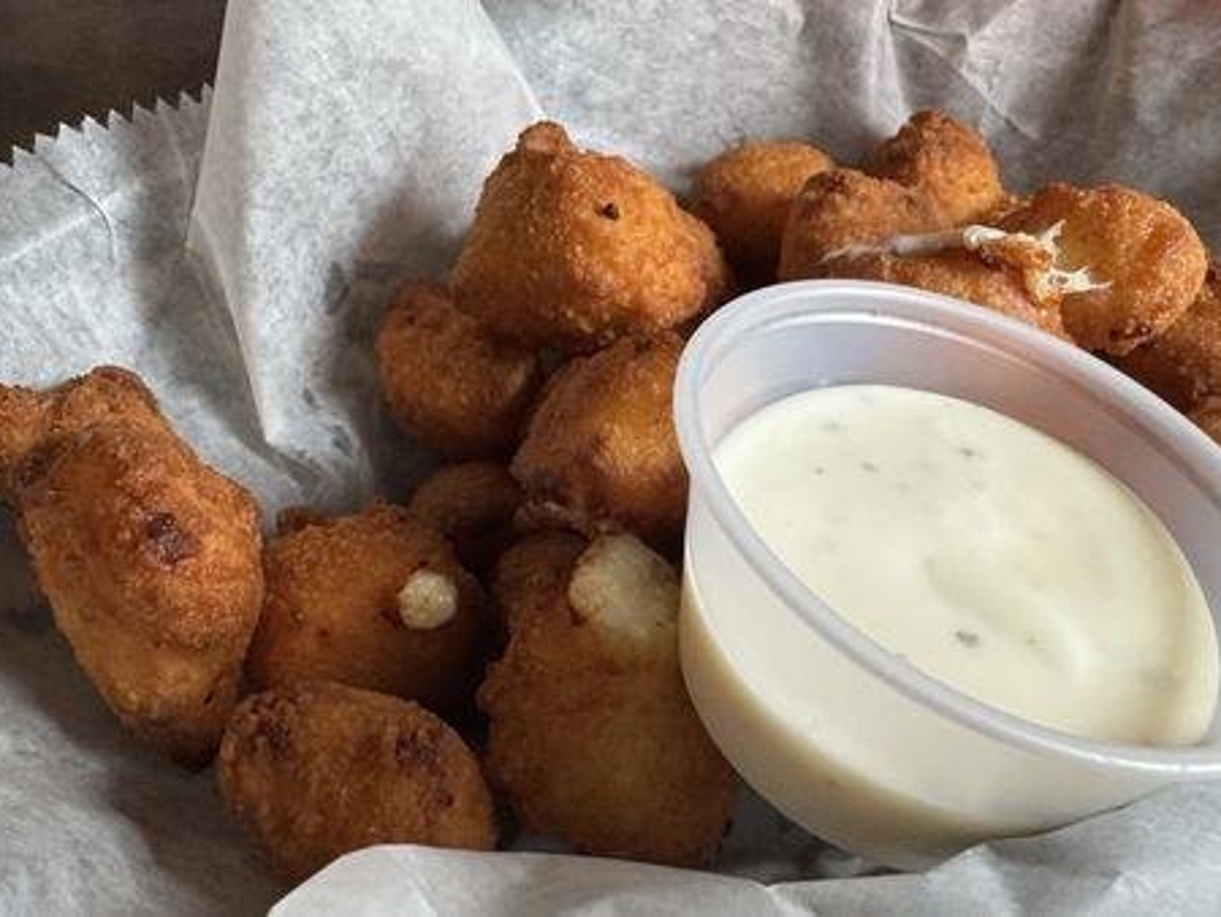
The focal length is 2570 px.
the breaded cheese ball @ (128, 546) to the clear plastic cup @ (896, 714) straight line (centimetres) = 8
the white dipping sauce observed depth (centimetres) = 25
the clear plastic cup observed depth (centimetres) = 24
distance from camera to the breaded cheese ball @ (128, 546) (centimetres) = 26
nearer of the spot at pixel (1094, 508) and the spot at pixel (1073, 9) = spot at pixel (1094, 508)
